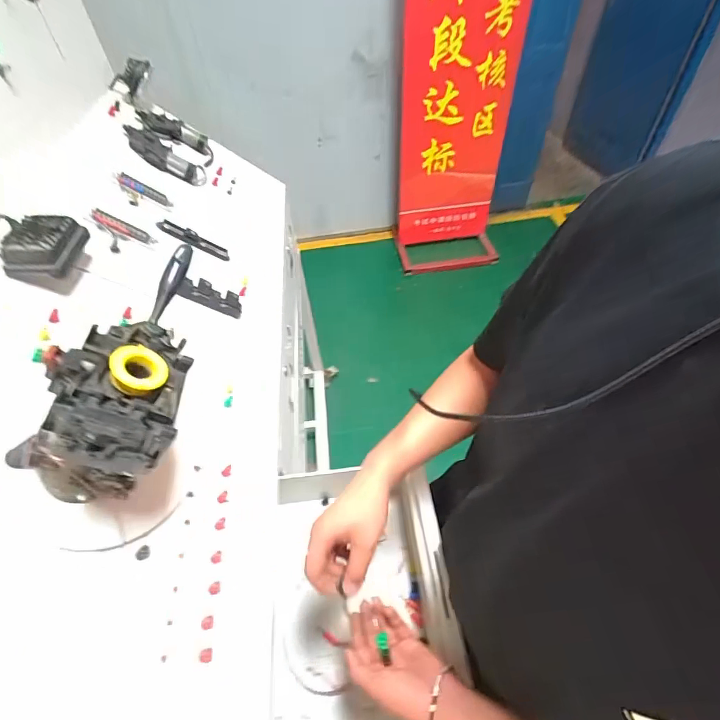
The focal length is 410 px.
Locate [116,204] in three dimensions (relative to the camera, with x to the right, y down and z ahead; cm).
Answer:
(-46.9, -29.8, 79.4)

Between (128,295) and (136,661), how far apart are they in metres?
0.514

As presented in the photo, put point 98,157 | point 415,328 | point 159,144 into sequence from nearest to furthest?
point 98,157 < point 159,144 < point 415,328

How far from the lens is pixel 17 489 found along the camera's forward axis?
0.435 m

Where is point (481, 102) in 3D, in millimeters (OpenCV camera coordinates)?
(722, -1532, 2454)

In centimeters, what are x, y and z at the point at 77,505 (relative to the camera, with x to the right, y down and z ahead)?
(-31.3, 16.1, 45.8)

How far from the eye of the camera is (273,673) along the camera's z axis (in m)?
0.603

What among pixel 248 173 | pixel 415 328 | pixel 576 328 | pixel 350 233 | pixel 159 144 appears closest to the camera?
pixel 576 328

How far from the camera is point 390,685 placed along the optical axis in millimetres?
455

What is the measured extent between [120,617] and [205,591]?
8.8 cm

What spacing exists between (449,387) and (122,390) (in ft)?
1.170

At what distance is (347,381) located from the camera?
200.5 cm

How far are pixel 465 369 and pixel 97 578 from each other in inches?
18.68

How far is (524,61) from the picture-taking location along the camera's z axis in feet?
6.152

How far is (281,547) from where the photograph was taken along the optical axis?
717 mm

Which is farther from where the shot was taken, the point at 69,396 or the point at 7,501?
the point at 7,501

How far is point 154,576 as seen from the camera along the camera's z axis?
1.526 ft

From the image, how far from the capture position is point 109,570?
1.463ft

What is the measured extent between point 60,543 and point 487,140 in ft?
9.281

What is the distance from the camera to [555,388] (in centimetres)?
29.5

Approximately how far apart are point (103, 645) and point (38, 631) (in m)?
0.059

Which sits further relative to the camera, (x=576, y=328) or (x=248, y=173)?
(x=248, y=173)

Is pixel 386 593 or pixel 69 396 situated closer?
pixel 69 396
